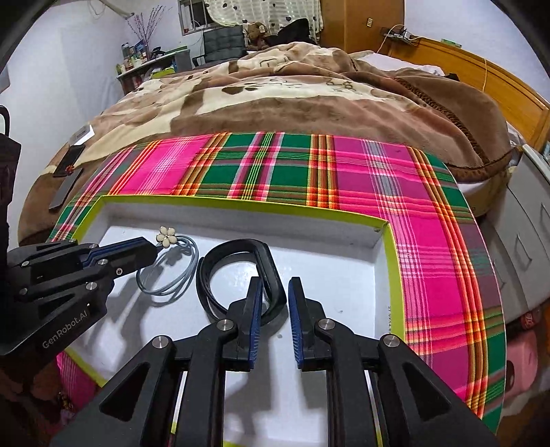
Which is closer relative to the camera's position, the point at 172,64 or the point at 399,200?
the point at 399,200

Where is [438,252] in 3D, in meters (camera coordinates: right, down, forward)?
(0.147, 0.020, 0.146)

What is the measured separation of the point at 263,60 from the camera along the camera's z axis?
86.9cm

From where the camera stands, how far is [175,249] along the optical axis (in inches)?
6.41

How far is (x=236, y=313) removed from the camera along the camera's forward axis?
88 mm

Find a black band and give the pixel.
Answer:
(237, 246)

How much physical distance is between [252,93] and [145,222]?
1.772 ft

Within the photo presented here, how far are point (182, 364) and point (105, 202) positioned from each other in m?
0.21

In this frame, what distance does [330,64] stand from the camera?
786 millimetres

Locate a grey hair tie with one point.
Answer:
(193, 272)

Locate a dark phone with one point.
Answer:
(69, 162)

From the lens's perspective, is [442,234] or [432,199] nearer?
[442,234]

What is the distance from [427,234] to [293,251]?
0.423 ft

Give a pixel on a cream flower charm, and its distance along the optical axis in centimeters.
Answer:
(167, 236), 15.5 centimeters

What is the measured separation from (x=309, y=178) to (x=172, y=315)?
0.18 metres

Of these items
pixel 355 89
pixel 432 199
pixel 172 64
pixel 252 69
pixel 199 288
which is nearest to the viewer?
pixel 199 288

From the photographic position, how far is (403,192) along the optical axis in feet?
0.63

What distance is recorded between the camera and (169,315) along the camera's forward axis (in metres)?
0.13

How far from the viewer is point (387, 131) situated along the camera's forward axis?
1.213ft

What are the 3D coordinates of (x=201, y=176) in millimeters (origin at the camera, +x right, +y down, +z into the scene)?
(-82, -62, 225)

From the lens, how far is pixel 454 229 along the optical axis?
0.16m
